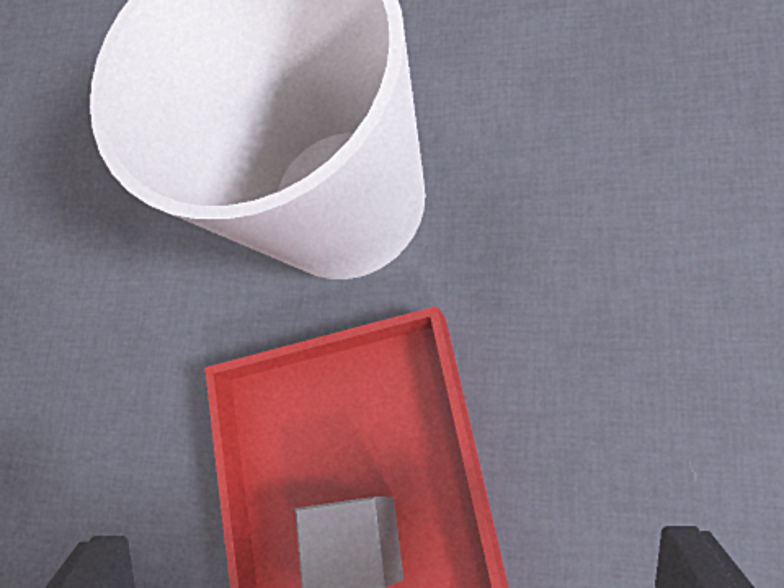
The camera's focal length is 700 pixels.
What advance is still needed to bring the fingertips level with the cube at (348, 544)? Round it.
about 4 centimeters
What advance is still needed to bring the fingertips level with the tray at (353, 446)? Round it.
about 7 centimeters
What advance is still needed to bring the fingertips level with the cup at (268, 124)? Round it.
about 12 centimeters
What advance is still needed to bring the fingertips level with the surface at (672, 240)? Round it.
about 9 centimeters
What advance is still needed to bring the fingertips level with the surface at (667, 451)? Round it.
about 6 centimeters
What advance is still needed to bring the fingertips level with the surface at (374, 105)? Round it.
about 4 centimeters
